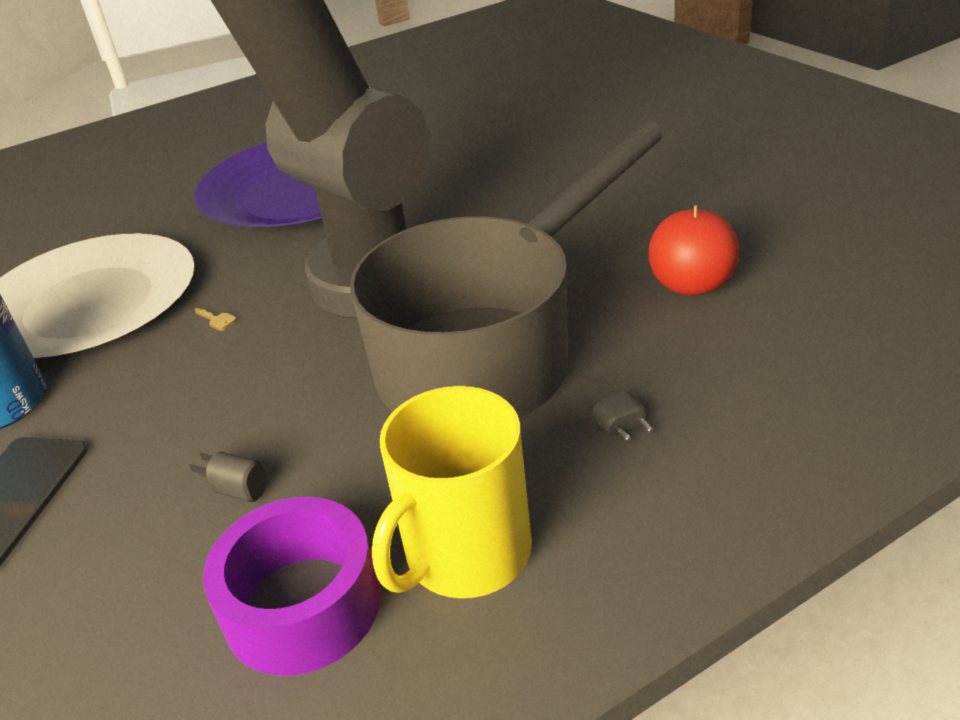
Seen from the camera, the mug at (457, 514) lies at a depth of fifty-three centimetres.
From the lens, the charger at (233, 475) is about sixty-four centimetres away.
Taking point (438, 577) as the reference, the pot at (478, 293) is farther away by twenty-five centimetres.
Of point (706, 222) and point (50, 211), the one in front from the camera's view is point (706, 222).
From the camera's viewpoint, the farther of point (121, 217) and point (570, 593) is point (121, 217).
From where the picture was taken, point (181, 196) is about one hundred eight centimetres away.
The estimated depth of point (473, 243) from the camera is seventy-eight centimetres.
